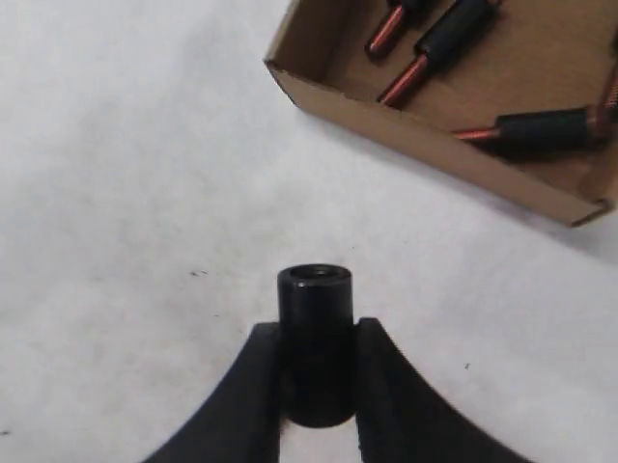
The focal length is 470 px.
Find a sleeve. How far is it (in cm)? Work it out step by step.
Location: (315, 300)
Edges: (314, 263), (319, 426)
Size in the image = sqrt((319 - 314)^2 + (426 - 263)^2) = 163 px
Real size ≈ 3.6 cm
Distance = focal length * real size / size in the image = 470 * 3.6 / 163 = 10.4 cm
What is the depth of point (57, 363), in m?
0.229
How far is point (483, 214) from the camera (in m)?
0.197
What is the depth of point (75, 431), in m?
0.226
